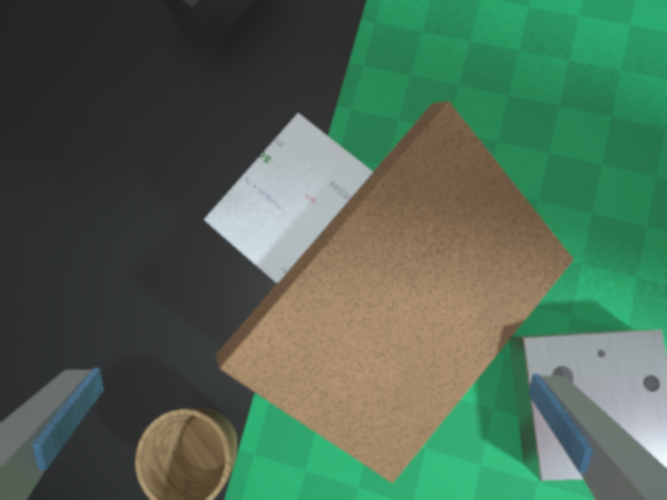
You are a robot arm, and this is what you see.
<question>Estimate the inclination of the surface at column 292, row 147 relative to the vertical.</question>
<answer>90 degrees.</answer>
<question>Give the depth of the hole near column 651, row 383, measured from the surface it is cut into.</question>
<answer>1.3 centimetres.</answer>
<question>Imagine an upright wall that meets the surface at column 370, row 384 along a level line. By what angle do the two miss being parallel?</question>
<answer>57 degrees.</answer>
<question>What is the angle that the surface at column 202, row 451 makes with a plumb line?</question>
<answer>90 degrees.</answer>
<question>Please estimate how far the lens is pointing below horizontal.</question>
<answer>80 degrees.</answer>
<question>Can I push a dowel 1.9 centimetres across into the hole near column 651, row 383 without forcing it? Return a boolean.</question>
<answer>False</answer>
